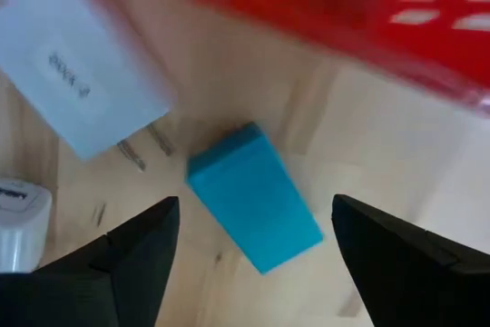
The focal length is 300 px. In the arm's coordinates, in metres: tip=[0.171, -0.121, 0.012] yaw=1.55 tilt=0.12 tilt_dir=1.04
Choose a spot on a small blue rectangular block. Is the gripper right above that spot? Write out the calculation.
Small blue rectangular block: at (239, 180)
Going straight down, the gripper lands at: (257, 195)
Error right in the image ~ -0.007 m
Error up in the image ~ 0.007 m
Image right, in the arm's axes = (cos(yaw), sin(yaw)) = (cos(1.55), sin(1.55)) = (0.021, 1.000)
Image up, in the arm's axes = (-sin(yaw), cos(yaw)) = (-1.000, 0.021)
Move = error right * image right + error up * image up = -0.007 * (0.021, 1.000) + 0.007 * (-1.000, 0.021) = (-0.007, -0.007) m
New position = tip + move = (0.171, -0.121) + (-0.007, -0.007) = (0.164, -0.128) m
Length of the move = sqrt((-0.007)**2 + (-0.007)**2) = 0.010 m
Lined up (within 0.02 m)? 0.010 < 0.02, so yes
